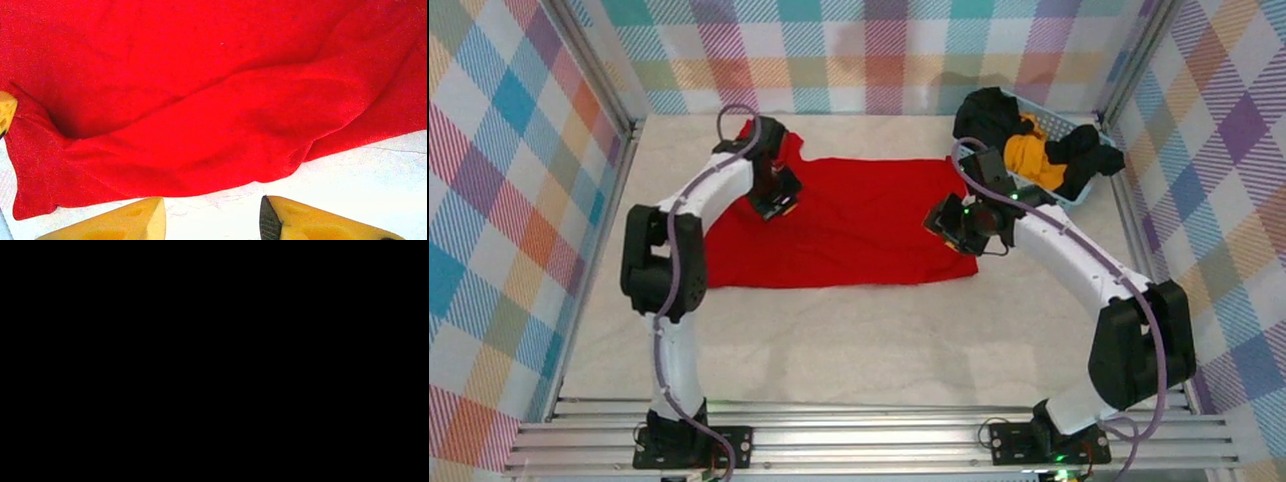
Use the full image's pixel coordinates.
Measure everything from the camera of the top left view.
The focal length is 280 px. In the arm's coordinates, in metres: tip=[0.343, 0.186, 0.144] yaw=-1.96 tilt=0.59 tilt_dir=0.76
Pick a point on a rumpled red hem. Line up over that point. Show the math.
Rumpled red hem: pixel (219, 169)
Where the gripper would land: (304, 120)
Gap right in the image ≈ -0.070 m
Gap up in the image ≈ -0.054 m
Image right, in the arm's axes = (cos(yaw), sin(yaw)) = (cos(-1.96), sin(-1.96)) = (-0.379, -0.925)
Image up, in the arm's axes = (-sin(yaw), cos(yaw)) = (0.925, -0.379)
Move = gap right × image right + gap up × image up = -0.070 × (-0.379, -0.925) + (-0.054) × (0.925, -0.379) = (-0.023, 0.085) m
Target = tip + move = (0.343, 0.186) + (-0.023, 0.085) = (0.320, 0.271) m
Distance to move = √((-0.023)² + 0.085²) = 0.088 m
Lined up already (within 0.02 m)? 0.088 ≥ 0.02, so no
